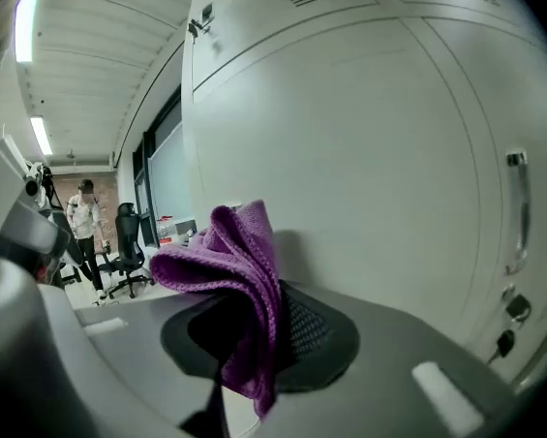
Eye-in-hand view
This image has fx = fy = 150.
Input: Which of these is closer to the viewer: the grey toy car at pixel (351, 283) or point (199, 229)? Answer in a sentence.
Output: I don't see a grey toy car.
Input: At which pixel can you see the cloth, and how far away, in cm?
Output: (234, 260), 9.3 cm
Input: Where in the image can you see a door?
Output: (375, 159)
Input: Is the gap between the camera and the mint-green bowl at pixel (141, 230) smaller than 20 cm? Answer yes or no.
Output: I can't spot any mint-green bowl.
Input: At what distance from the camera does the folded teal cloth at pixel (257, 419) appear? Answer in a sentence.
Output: I can't spot any folded teal cloth.
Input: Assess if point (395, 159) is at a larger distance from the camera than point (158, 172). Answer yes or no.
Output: no
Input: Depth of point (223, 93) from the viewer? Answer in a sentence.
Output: That's 12.9 cm.
